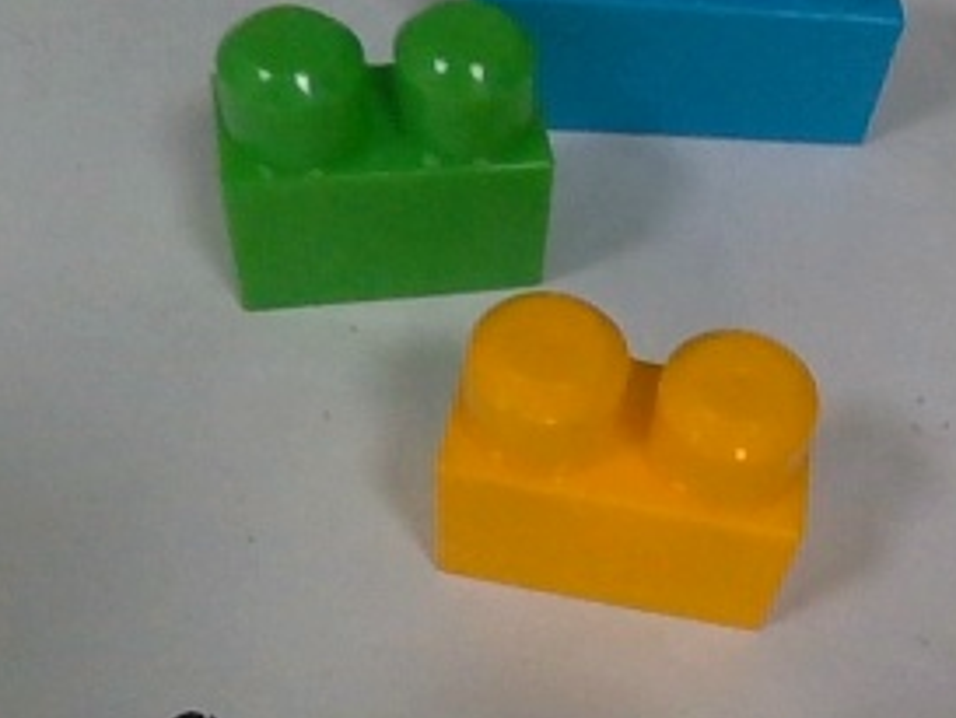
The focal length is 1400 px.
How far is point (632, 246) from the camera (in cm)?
31.5
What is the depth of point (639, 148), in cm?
33.1
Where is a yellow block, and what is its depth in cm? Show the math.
Pixel: (625, 457)
Opposite edges: (449, 423), (806, 493)
Apparent size = sqrt((806 - 449)^2 + (493 - 423)^2) = 364 px
Physical size ≈ 6.1 cm
Distance = focal length * physical size / apparent size = 1400 * 6.1 / 364 = 23.5 cm
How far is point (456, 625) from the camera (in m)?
0.259
